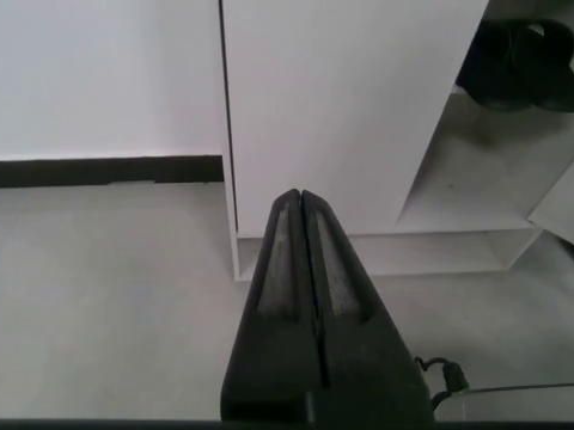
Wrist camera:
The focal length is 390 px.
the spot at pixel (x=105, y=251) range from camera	0.675 metres.
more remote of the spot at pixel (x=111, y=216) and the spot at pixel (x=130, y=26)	The spot at pixel (x=111, y=216).
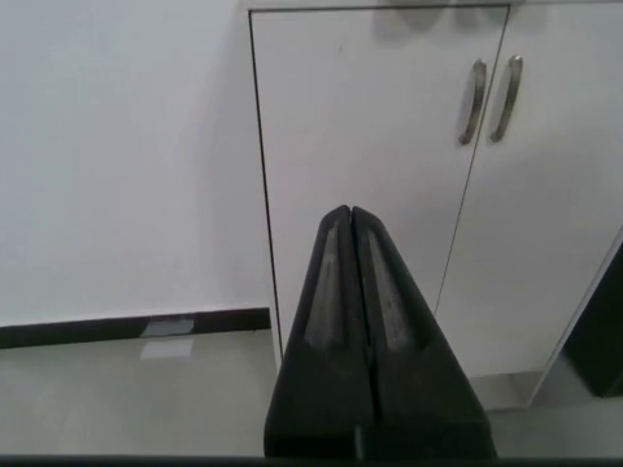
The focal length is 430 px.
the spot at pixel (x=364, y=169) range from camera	0.395 metres.
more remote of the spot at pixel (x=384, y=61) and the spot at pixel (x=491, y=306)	The spot at pixel (x=491, y=306).
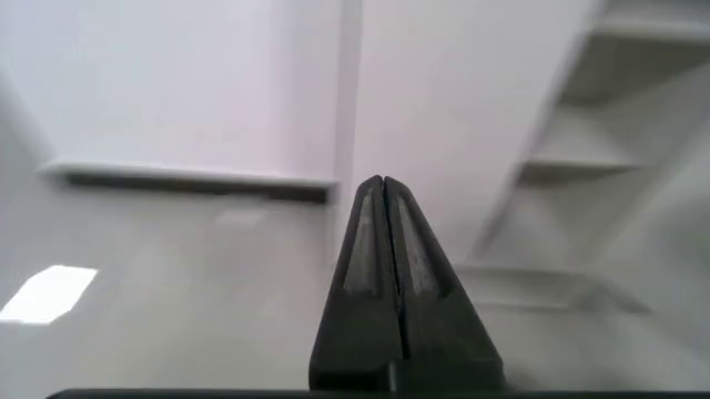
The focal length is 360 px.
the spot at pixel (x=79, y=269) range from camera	0.653 metres.
